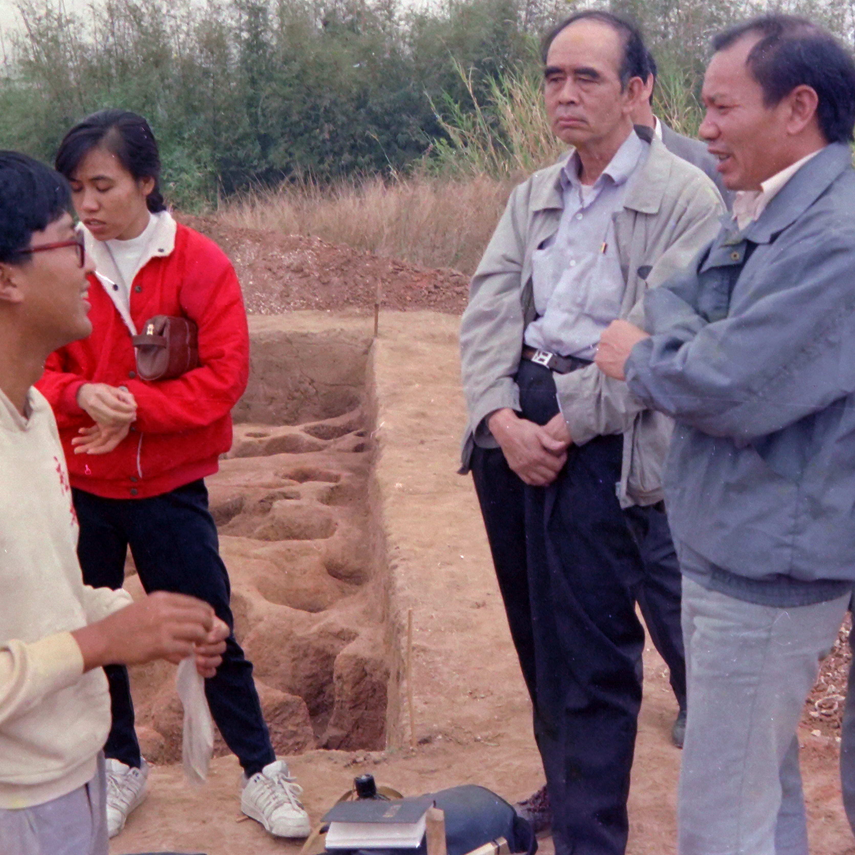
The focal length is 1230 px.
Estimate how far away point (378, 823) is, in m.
2.395
